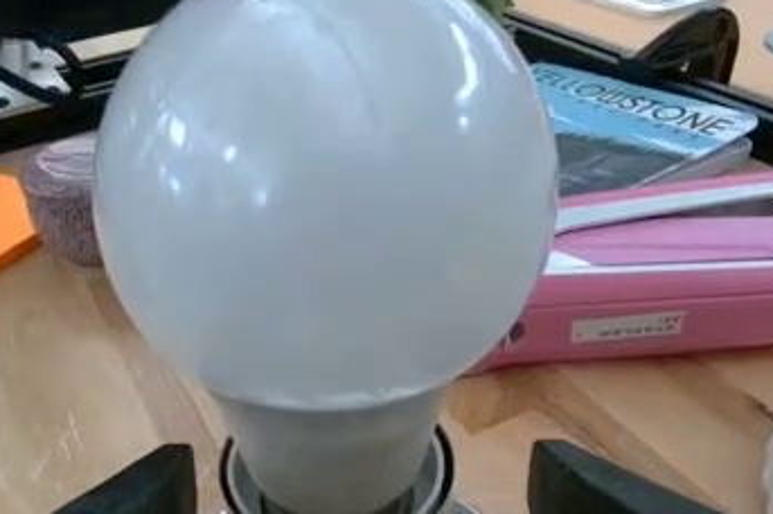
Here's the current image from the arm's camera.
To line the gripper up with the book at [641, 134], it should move 6.1 inches right and 1.2 inches up.
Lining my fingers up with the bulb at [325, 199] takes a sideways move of 0.3 inches left.
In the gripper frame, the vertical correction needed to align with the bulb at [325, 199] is 1.8 inches up.
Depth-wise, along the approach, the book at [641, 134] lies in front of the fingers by 11.0 inches.
